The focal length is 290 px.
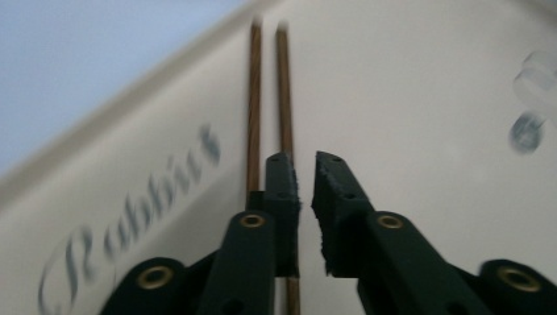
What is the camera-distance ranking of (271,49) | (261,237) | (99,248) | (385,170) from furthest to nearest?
(271,49), (385,170), (99,248), (261,237)

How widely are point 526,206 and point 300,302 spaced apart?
0.462ft

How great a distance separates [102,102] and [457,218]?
0.205 metres

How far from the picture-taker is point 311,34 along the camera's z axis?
0.624 feet

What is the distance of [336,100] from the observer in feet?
0.569

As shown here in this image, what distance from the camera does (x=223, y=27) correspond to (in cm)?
17.2

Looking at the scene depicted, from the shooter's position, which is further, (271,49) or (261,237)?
(271,49)

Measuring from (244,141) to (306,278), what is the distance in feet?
0.250

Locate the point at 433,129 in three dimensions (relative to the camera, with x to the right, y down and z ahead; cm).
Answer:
(9.5, -1.7, 17.4)

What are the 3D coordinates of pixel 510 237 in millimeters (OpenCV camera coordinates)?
(126, 44, 154)

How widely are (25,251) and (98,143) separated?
5.6 centimetres

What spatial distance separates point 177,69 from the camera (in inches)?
6.33

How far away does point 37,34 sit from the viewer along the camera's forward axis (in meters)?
0.167

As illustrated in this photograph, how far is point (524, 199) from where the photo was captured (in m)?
0.164

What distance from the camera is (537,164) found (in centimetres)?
17.4

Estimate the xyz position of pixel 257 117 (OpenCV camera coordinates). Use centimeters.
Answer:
(-1.2, -2.2, 16.1)

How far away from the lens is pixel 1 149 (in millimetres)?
141

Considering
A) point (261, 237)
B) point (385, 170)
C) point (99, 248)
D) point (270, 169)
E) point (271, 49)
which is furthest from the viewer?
point (271, 49)

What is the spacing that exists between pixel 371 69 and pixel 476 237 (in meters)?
0.115

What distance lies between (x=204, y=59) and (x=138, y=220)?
0.320 ft

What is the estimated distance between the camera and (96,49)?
0.552 ft

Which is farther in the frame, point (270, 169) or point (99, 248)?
point (99, 248)

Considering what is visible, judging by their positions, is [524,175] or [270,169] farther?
[524,175]
